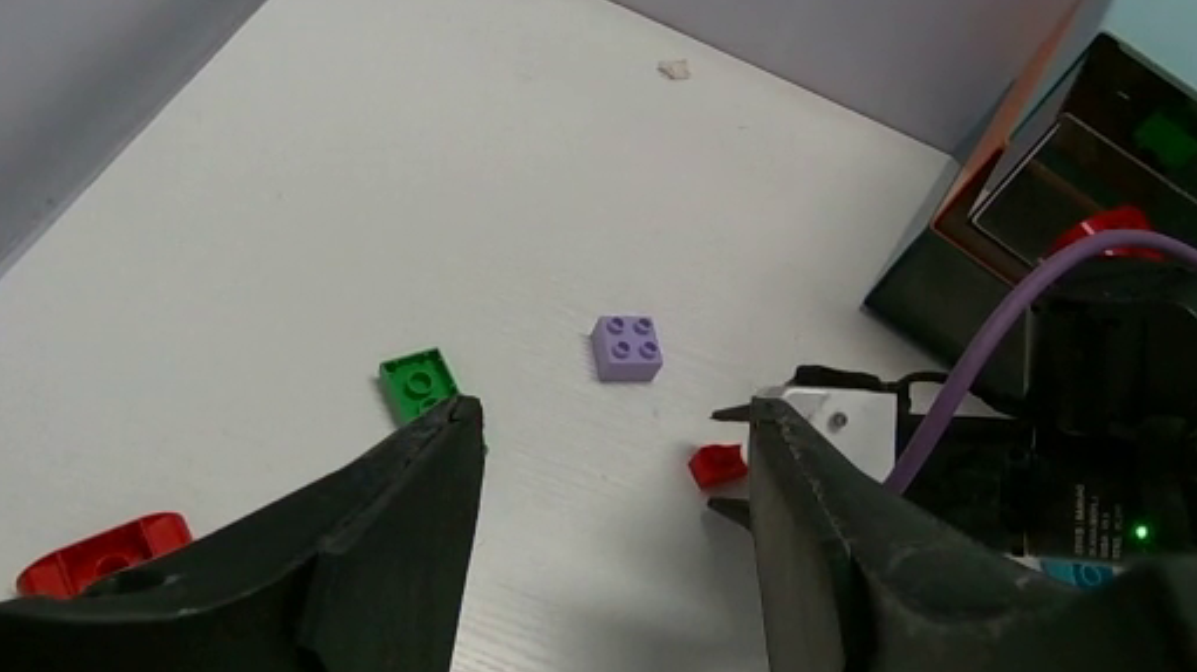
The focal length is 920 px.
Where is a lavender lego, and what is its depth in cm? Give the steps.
Pixel: (624, 340)
Edge pixels: (593, 348), (659, 348)
Span in pixels = 659 - 593 = 66 px
Actual span ≈ 3.6 cm
Distance = focal length * actual span / span in pixels = 920 * 3.6 / 66 = 50.2 cm
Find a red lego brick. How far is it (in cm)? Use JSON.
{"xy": [62, 574], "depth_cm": 35.0}
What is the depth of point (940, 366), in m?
0.61
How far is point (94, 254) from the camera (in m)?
0.45
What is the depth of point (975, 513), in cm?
36.0
